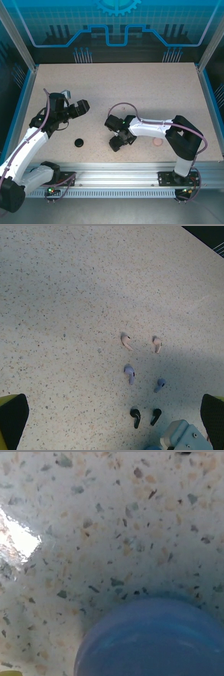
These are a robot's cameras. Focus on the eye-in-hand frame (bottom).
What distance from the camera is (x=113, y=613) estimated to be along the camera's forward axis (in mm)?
86

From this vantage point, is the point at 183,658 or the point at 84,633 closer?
the point at 183,658

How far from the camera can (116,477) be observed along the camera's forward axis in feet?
0.271

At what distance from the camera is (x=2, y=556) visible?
94 mm

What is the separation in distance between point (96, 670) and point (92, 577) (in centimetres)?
2.7

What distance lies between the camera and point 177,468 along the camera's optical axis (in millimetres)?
80

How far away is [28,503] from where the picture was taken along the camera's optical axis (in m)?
0.088

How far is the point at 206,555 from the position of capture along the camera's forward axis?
0.086 meters

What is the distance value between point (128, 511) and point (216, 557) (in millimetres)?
29

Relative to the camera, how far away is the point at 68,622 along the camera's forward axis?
0.322 ft

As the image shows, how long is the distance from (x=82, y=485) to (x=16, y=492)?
19mm

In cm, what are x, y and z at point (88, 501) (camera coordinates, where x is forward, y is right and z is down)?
(8.6, -0.6, -1.8)

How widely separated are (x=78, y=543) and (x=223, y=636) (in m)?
0.049

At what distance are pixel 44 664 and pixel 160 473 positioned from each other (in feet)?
0.240

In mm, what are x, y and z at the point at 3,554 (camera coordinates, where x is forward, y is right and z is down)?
(94, -33, -3)

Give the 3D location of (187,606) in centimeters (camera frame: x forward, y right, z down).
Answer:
(8.4, 2.2, 1.2)

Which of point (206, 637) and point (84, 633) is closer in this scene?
point (206, 637)

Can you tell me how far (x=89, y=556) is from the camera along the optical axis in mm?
90

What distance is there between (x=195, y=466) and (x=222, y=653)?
51 millimetres

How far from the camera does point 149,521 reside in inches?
3.34
